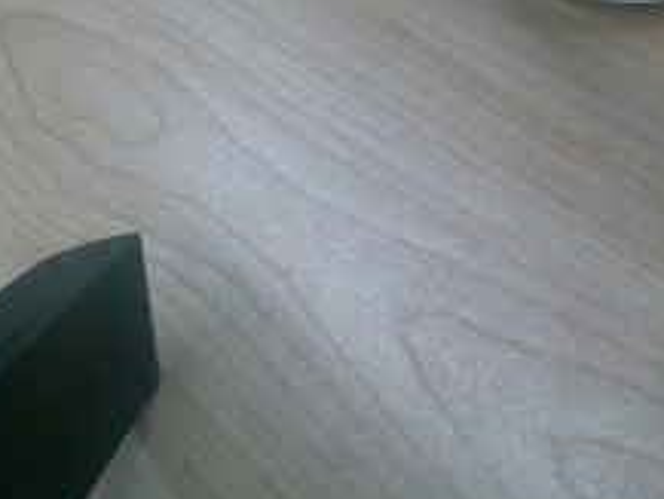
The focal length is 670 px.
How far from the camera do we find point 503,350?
9.0 centimetres

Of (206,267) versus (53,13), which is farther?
(53,13)

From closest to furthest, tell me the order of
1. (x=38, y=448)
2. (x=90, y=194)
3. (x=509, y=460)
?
(x=38, y=448) < (x=509, y=460) < (x=90, y=194)

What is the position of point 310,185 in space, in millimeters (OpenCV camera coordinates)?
(-3, -10, 103)

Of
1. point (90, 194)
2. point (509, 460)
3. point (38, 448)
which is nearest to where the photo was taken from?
point (38, 448)

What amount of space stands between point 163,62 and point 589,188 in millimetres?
73

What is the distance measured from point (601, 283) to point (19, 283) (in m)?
0.07

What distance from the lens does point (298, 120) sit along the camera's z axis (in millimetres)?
108

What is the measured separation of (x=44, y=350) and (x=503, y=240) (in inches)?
2.39

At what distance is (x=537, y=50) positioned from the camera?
10.7 cm

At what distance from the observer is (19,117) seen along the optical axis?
0.12m

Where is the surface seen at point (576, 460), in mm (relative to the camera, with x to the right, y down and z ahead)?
(32, 27, 83)

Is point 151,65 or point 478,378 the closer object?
point 478,378

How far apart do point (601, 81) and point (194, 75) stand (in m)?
0.07

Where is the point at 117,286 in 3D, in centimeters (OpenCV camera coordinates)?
(-2.3, 0.4, 7.7)

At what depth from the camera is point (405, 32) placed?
4.40 inches

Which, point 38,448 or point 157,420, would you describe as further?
point 157,420

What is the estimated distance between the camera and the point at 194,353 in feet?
0.31

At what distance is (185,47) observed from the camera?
0.12 metres

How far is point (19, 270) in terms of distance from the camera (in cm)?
10.4

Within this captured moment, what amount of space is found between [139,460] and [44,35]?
0.08 m

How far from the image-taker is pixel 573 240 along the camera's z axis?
94 mm

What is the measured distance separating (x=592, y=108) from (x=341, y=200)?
1.68 inches
